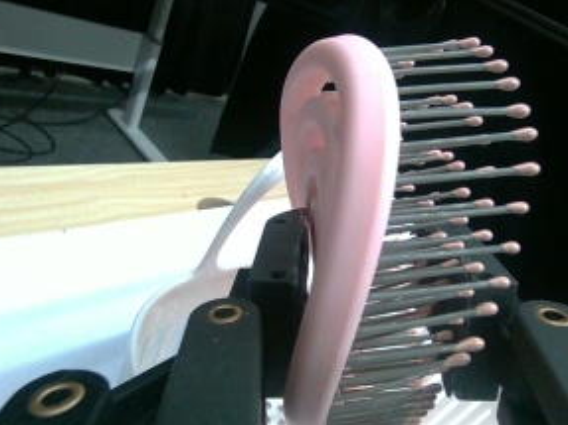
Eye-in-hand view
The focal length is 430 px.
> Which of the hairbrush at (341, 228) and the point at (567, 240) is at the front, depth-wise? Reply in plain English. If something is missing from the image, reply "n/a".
Comparing the hairbrush at (341, 228) with the point at (567, 240), the nearer to the camera is the hairbrush at (341, 228).
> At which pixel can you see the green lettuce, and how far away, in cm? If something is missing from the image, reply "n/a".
n/a
